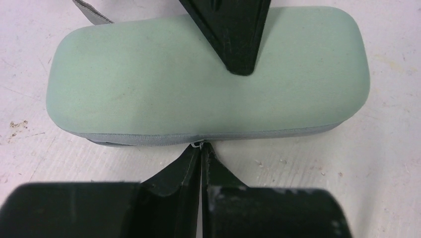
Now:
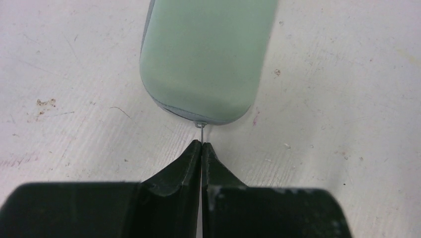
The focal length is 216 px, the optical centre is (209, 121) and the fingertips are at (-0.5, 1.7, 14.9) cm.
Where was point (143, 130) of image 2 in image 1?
[110, 149]
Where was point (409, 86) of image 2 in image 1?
[390, 92]
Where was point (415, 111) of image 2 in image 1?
[398, 119]
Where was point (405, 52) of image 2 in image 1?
[384, 56]
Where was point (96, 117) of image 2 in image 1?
[65, 137]
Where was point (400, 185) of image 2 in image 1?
[386, 203]
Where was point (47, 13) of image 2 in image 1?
[24, 38]
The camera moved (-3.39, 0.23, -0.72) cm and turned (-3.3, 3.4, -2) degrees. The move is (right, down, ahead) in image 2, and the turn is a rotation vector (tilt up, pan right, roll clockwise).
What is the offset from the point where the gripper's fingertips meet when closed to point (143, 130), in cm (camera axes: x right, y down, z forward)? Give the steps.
Match in image 1: (110, 149)
Lens distortion: small
Without the rotation = (110, 149) rotated by (3.3, -3.4, 2) degrees = (94, 133)
Parallax in x = 94 − 143 = -49 px
Pixels from centre = 94 − 209 = -115 px
Depth = (focal length × move right − pixels from centre × move ahead) ÷ parallax = (216 × (-3.39) − (-115) × (-0.72)) ÷ (-49) = (-732.24 − 82.8) ÷ (-49) = -815.04 ÷ (-49) = 16.6 cm
Right of the camera = (x − centre x) × depth ÷ focal length = (143 − 209) × 16.6 ÷ 216 = -5.1 cm
Down from the camera = (y − centre y) × depth ÷ focal length = (130 − 121) × 16.6 ÷ 216 = 0.7 cm
From the fingertips = (right, down, depth) − fingertips = (-5.1, 0.7, 16.6) − (-0.5, 1.7, 14.9) = (-4.6, -1.0, 1.7) cm
Between the fingers? no
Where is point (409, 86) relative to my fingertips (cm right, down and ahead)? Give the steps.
Match in image 1: (390, 92)
Lens distortion: small
Without the rotation = (390, 92) rotated by (3.3, -3.4, 2) degrees = (372, 87)
Parallax in x = 372 − 409 = -37 px
Pixels from centre = 372 − 209 = 163 px
Depth = (focal length × move right − pixels from centre × move ahead) ÷ parallax = (216 × (-3.39) − 163 × (-0.72)) ÷ (-37) = (-732.24 − (-117.36)) ÷ (-37) = -614.88 ÷ (-37) = 16.6 cm
Right of the camera ≈ 15.6 cm
Down from the camera ≈ -2.8 cm
From the fingertips = (right, down, depth) − fingertips = (15.6, -2.8, 16.6) − (-0.5, 1.7, 14.9) = (16.1, -4.5, 1.7) cm
Between the fingers? no
